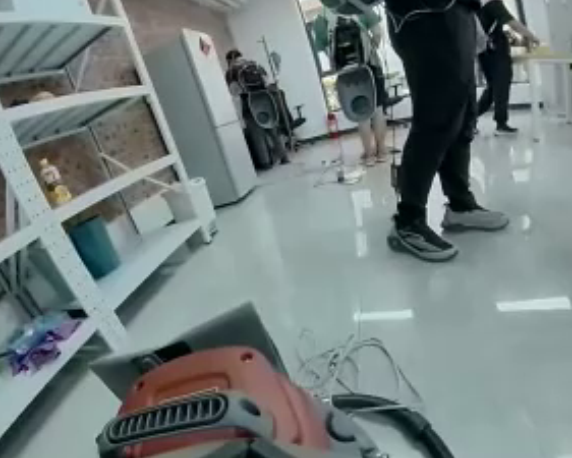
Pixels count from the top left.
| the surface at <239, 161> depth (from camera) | 276cm |
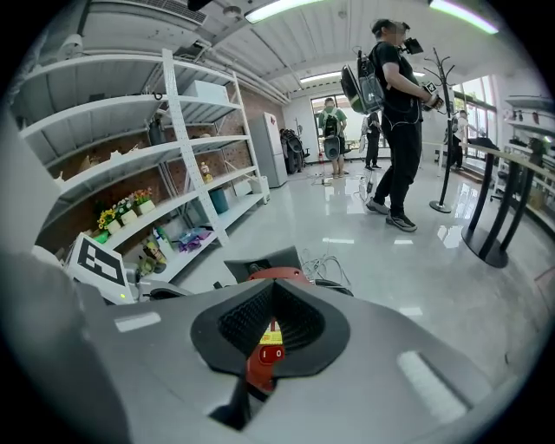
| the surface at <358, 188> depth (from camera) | 178cm |
